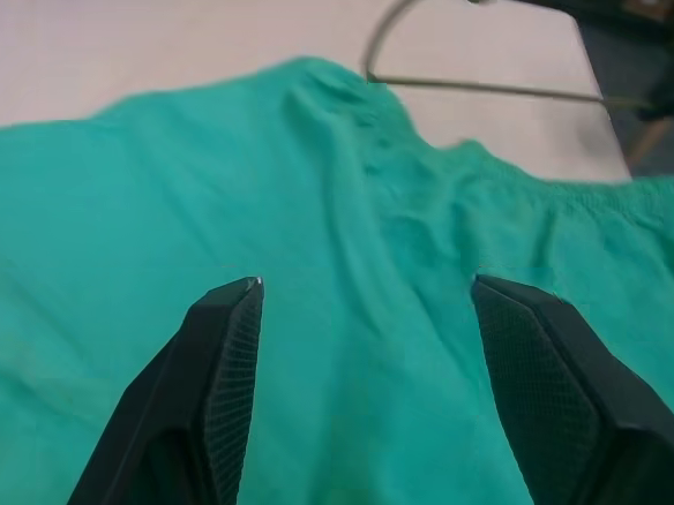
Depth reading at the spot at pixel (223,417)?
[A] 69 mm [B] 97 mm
A
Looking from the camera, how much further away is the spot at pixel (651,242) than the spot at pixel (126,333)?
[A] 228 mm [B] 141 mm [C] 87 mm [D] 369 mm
C
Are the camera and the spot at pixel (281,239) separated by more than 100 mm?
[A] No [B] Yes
B
